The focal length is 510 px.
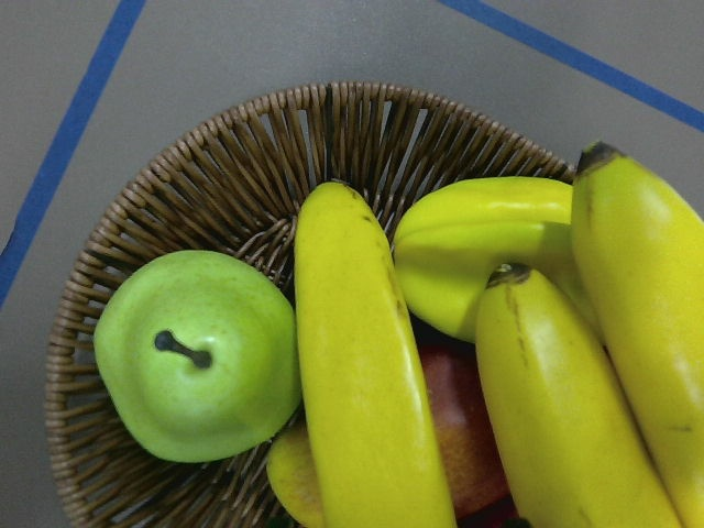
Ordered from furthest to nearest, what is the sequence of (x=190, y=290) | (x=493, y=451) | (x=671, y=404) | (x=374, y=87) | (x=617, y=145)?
(x=617, y=145)
(x=374, y=87)
(x=493, y=451)
(x=190, y=290)
(x=671, y=404)

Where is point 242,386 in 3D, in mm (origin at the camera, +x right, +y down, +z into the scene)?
(-32, 36, 147)

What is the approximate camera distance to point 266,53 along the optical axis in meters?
0.236

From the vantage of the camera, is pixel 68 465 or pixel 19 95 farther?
pixel 19 95

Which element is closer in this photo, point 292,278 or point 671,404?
point 671,404

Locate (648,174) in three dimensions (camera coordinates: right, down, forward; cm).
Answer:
(8.4, -2.5, 14.3)

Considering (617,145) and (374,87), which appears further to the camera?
(617,145)

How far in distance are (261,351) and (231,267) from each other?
0.099 ft

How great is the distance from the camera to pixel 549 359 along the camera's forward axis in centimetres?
14.3

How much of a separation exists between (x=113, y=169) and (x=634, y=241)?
0.204 m

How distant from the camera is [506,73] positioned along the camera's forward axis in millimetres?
254

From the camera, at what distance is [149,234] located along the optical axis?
196 millimetres

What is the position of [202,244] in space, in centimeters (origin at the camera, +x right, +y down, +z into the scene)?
(-6.4, -0.8, 21.8)

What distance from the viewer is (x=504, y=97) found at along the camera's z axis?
0.832 feet

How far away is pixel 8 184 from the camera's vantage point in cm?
21.7

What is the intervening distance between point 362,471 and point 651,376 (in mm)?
80

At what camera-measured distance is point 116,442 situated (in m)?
0.194

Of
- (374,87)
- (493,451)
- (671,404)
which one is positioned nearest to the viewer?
(671,404)

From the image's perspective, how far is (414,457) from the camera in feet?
0.458

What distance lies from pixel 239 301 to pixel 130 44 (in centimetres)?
14.8

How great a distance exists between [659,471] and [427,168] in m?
0.141

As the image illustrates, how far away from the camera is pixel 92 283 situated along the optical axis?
7.36 inches

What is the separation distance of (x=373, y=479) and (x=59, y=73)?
0.212 meters
